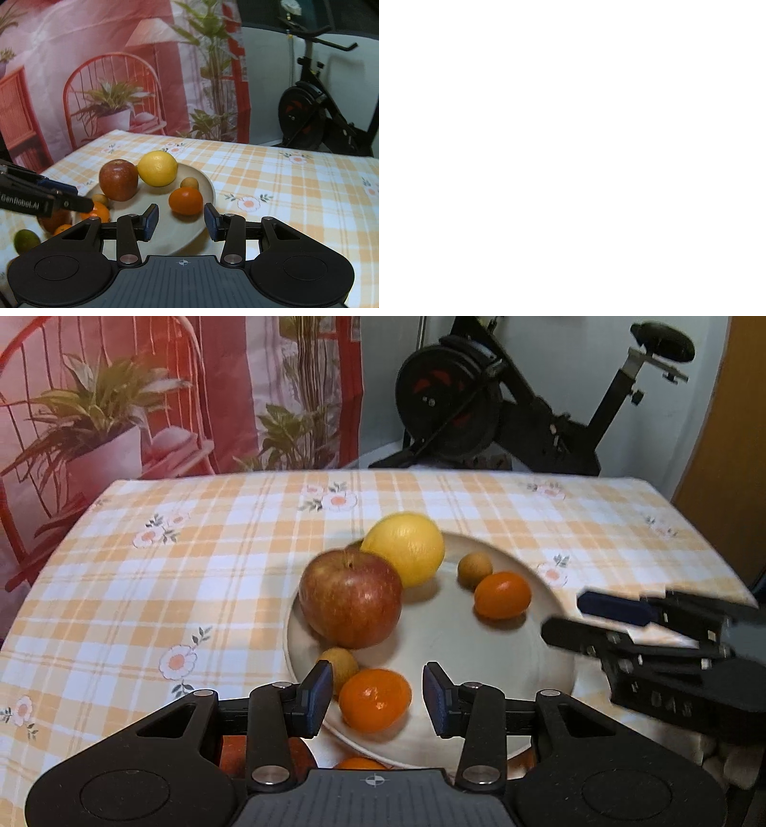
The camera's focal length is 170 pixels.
Q: What's farther from the viewpoint: the apple near (119,180) or pixel (266,172)?
Options: pixel (266,172) | the apple near (119,180)
A: pixel (266,172)
Q: How long would a straight line from the plate near (208,182) to pixel (149,194) be?
Options: 5.4 centimeters | 1.8 centimeters | 3.1 centimeters | 9.3 centimeters
A: 9.3 centimeters
Q: Pixel (212,84) and pixel (55,147): which is further from the camera?
Options: pixel (55,147) | pixel (212,84)
A: pixel (212,84)
Q: What's the depth of the plate near (208,182) in this frame?
Options: 23.5 centimeters | 14.6 centimeters
A: 23.5 centimeters
Q: At what distance from the camera does the exercise bike near (308,114) appear?
Options: 185.1 centimeters | 43.0 centimeters | 89.2 centimeters
A: 89.2 centimeters
Q: Can you estimate how far the apple near (119,180) is from the exercise bike near (308,114)?
Options: 306.3 centimeters | 494.1 centimeters | 189.9 centimeters | 117.7 centimeters
A: 117.7 centimeters
Q: How far does the lemon near (158,168) lie from the point of view of this shot?
Options: 7.2 centimeters | 25.2 centimeters | 47.1 centimeters | 13.5 centimeters
A: 25.2 centimeters
Q: What's the camera's distance to pixel (123,185)?
Options: 41.9 centimeters | 23.5 centimeters
A: 23.5 centimeters
